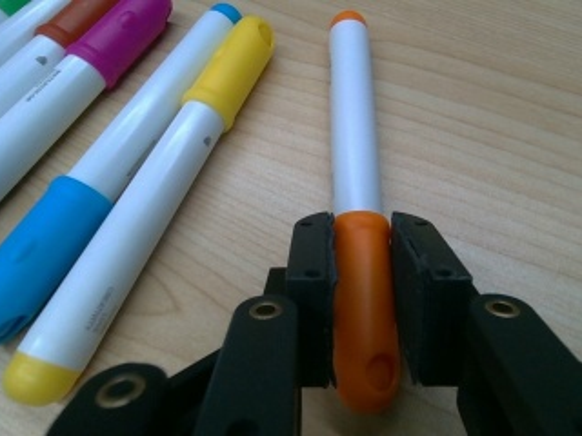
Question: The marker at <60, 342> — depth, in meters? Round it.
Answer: The depth is 0.09 meters.

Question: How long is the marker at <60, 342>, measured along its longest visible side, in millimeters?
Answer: That's around 134 millimeters.

